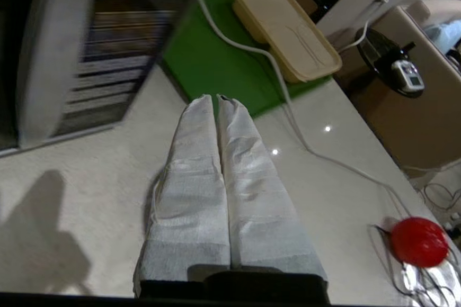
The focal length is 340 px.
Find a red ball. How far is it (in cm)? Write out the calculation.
Position in the image: (419, 237)
Edges: (419, 217), (419, 267)
Size in pixels = 267 - 217 = 50 px
True size ~ 7.1 cm
Distance = focal length * true size / size in pixels = 340 * 7.1 / 50 = 48.3 cm
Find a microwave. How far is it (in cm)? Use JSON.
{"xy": [21, 23], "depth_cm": 21.4}
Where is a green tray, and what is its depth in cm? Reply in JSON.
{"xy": [212, 68], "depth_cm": 58.2}
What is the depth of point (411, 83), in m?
1.28
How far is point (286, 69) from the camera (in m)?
0.62
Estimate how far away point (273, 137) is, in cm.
57.1
